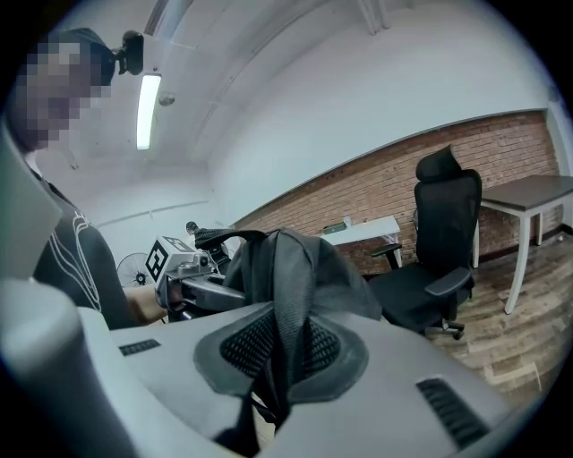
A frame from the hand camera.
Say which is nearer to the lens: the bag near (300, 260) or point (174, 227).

Should be the bag near (300, 260).

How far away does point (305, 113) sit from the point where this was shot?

1.23 m, roughly.

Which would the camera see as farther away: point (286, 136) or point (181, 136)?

Farther: point (181, 136)

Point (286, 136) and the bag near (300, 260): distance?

Roughly 1.81 m.

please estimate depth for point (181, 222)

Close to 2.18 m.

